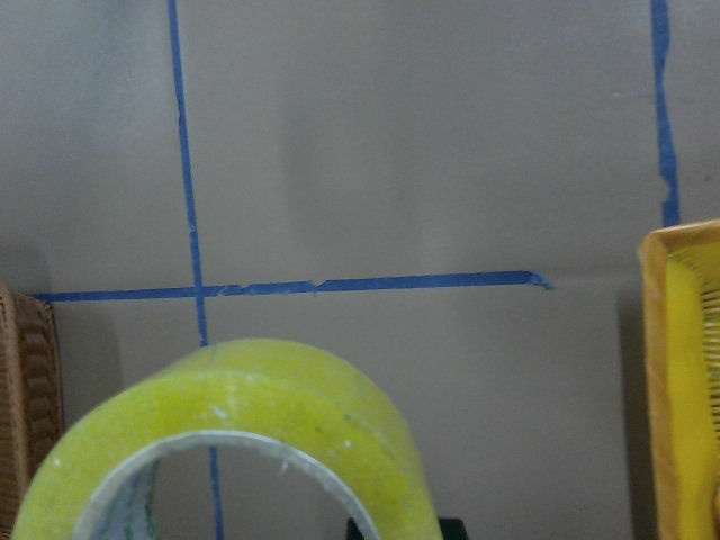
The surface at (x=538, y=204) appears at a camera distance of 370 millimetres.
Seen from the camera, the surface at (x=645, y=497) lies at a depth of 351 millimetres.
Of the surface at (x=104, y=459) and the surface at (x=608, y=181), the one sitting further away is the surface at (x=608, y=181).
